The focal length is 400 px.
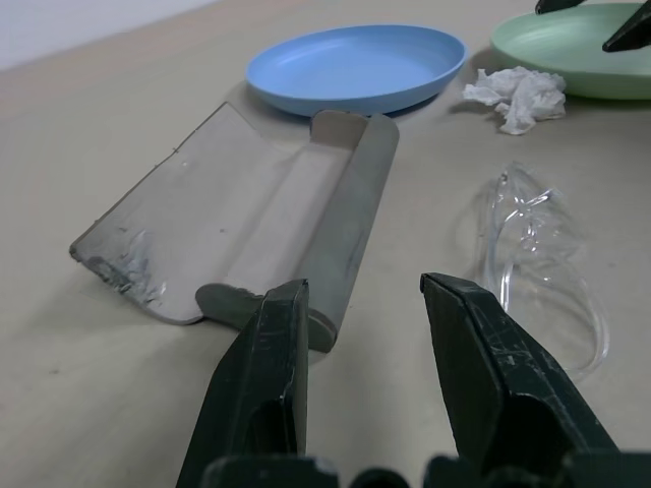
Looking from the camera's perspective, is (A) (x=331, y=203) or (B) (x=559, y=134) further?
(B) (x=559, y=134)

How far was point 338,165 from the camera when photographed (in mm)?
239

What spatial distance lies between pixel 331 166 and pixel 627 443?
183 mm

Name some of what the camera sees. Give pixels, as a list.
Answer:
- glasses [538, 255]

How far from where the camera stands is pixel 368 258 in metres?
0.187

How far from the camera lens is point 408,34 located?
14.44 inches

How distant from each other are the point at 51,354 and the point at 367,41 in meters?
0.362

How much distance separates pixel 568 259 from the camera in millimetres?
177

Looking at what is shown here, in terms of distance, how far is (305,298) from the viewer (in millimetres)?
103

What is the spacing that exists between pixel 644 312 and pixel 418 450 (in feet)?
0.354

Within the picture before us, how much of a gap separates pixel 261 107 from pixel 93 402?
0.229 meters

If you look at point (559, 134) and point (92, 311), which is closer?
point (92, 311)

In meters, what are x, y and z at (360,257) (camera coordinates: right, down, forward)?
(0.015, 0.005, 0.173)

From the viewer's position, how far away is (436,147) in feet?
0.817

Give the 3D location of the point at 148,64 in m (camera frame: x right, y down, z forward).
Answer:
(-0.182, -0.188, 0.407)

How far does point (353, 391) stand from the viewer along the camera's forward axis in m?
0.140

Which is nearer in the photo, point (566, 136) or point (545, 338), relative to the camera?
point (545, 338)

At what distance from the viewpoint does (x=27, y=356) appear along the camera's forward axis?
16.4 cm
